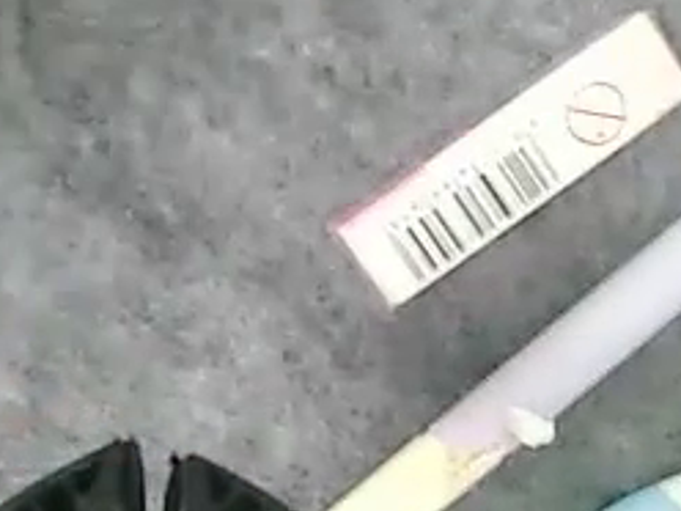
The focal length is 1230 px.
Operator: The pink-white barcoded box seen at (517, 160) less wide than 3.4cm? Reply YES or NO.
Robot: YES
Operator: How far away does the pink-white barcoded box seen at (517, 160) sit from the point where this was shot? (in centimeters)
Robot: The pink-white barcoded box seen at (517, 160) sits about 19.5cm away.
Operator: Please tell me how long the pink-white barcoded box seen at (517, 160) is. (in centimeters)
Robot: 5.9cm or so.
